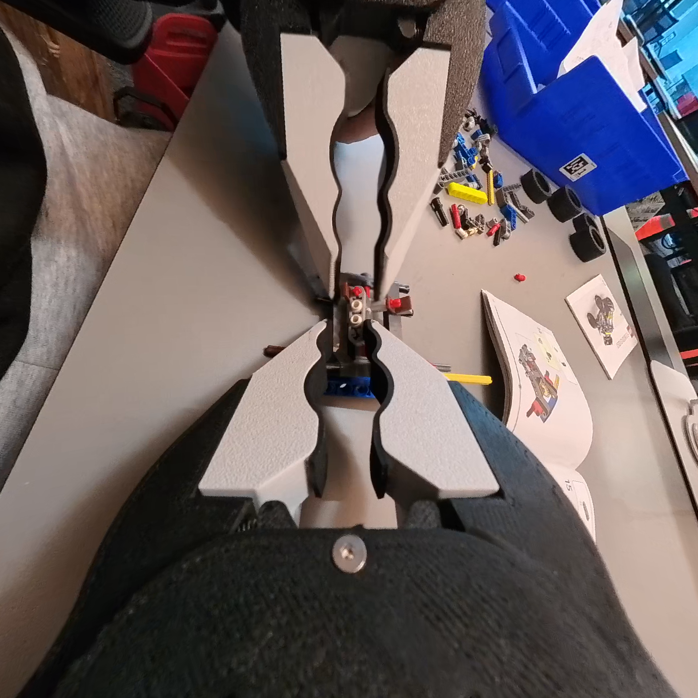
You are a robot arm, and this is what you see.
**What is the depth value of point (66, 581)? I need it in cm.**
8.8 centimeters

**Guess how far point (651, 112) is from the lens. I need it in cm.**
46.7 centimeters

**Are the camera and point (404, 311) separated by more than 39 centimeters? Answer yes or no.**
No

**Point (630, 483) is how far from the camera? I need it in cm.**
28.0 centimeters

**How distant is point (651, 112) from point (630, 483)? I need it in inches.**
22.8 inches

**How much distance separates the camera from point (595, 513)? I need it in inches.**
9.3 inches

